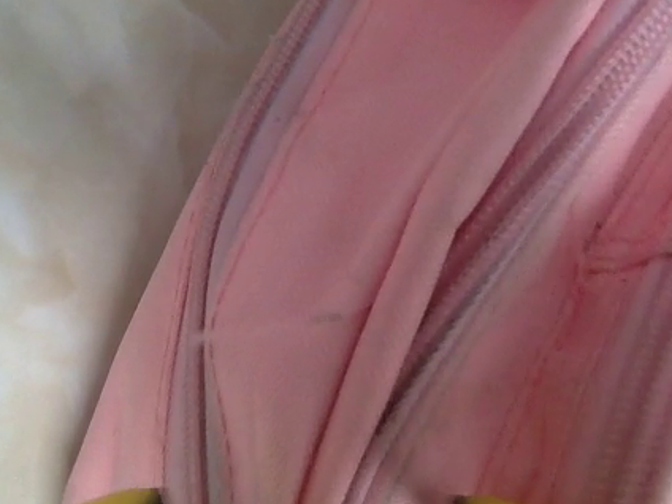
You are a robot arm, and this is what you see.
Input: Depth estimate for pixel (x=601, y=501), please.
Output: 8.1cm
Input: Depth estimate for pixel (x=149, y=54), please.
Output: 14.0cm
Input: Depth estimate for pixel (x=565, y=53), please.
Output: 9.4cm
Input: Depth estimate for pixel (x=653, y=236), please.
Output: 9.6cm
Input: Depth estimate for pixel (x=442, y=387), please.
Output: 8.9cm
